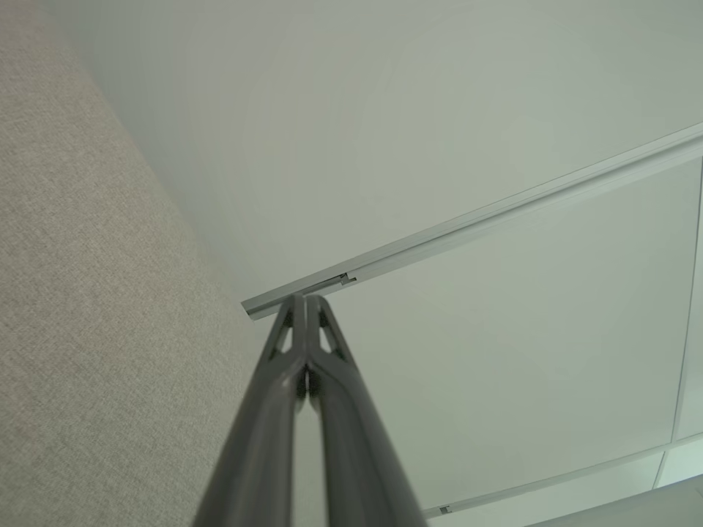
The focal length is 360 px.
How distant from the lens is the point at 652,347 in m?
1.035

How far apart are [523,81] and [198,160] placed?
1.953ft

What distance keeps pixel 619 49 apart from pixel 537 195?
275 mm

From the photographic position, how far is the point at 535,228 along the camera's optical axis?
2.698 feet

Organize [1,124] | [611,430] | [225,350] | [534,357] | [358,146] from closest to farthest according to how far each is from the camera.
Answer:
[1,124] < [225,350] < [358,146] < [534,357] < [611,430]

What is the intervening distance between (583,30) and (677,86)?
0.759 ft

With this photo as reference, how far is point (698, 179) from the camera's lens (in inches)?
32.05

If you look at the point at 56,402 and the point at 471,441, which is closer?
the point at 56,402

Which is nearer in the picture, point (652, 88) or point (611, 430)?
point (652, 88)

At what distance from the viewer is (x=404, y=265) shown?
2.686ft

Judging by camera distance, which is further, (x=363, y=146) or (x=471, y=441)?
(x=471, y=441)

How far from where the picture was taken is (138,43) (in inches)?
21.05

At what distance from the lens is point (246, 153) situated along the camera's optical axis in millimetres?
642

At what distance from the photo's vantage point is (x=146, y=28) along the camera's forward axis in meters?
0.528

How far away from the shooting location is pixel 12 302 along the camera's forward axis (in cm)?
15.8

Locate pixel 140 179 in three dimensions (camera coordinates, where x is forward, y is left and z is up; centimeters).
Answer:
(33.9, 21.0, 8.4)

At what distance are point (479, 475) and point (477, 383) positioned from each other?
442 millimetres

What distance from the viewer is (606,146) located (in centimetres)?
74.4

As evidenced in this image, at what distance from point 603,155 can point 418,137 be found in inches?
14.90

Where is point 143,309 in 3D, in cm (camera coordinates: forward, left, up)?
(25.4, 15.6, -3.4)

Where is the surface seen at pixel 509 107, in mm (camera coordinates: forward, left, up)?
(684, -285, 282)

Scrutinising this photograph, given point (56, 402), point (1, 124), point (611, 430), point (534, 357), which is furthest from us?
point (611, 430)

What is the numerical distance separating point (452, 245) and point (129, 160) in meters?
0.649
